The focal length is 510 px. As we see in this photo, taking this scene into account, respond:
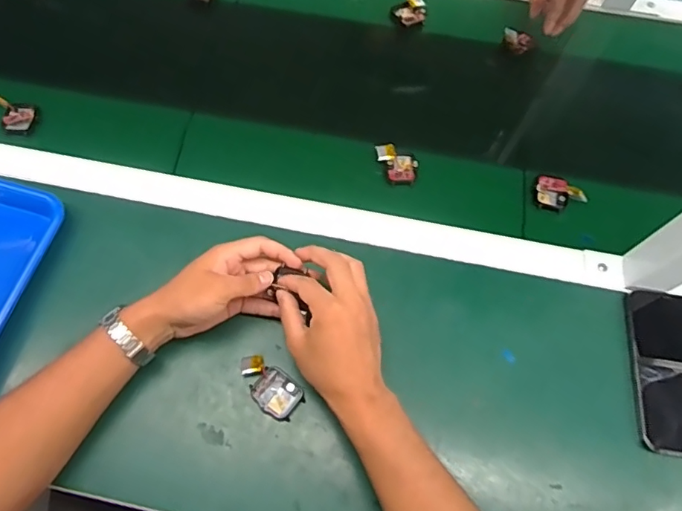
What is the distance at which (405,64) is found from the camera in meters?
1.21

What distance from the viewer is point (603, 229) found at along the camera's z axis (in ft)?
1.92

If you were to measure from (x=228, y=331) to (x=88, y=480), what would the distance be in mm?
179

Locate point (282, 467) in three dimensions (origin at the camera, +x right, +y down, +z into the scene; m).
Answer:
(-0.053, 0.193, 0.459)

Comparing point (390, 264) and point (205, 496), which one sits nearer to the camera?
point (205, 496)

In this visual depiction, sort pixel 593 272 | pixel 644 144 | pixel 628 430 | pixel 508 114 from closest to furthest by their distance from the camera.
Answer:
pixel 628 430 < pixel 593 272 < pixel 644 144 < pixel 508 114

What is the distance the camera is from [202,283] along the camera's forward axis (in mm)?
444

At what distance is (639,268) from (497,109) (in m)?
0.72

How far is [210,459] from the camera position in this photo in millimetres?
453

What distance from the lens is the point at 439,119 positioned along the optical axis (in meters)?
1.25

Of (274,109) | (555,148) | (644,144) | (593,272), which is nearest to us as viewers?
(593,272)

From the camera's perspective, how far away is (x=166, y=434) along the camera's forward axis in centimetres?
45.7

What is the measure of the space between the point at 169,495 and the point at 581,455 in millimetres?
375

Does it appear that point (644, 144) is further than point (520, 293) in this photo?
Yes

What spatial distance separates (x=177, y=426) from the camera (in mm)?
461

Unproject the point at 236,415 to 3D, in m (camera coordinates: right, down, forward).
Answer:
(-0.099, 0.150, 0.470)

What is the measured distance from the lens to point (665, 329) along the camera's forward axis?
536mm

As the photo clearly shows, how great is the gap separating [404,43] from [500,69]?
22.2 centimetres

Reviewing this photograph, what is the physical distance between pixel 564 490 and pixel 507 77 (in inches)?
35.68

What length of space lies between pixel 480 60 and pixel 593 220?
0.68 m

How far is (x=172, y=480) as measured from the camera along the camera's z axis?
0.44 meters

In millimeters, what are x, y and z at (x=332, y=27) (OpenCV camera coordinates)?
(-23, -541, 1207)

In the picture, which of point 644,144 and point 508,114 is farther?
point 508,114
